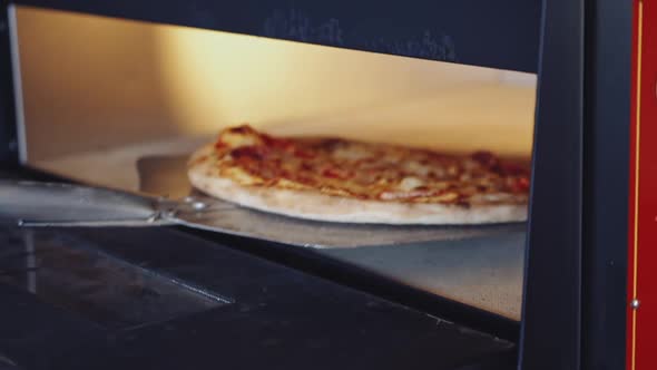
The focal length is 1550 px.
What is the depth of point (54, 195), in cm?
122.6
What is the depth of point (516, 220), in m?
1.248
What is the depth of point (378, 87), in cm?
174.9
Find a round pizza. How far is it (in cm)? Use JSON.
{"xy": [359, 178], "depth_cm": 134.8}
